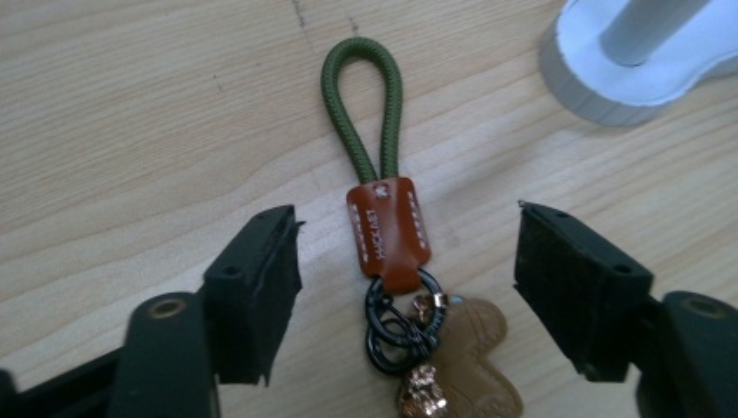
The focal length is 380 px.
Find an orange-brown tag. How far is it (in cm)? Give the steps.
Pixel: (392, 248)
Edge pixels: (376, 181), (403, 291)
Size in pixels = sqrt((403 - 376)**2 + (291 - 181)**2) = 113 px
Real size ~ 4.0 cm
Distance = focal length * real size / size in pixels = 380 * 4.0 / 113 = 13.5 cm
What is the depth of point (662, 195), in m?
0.148
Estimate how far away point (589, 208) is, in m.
0.146
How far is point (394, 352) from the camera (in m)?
0.131
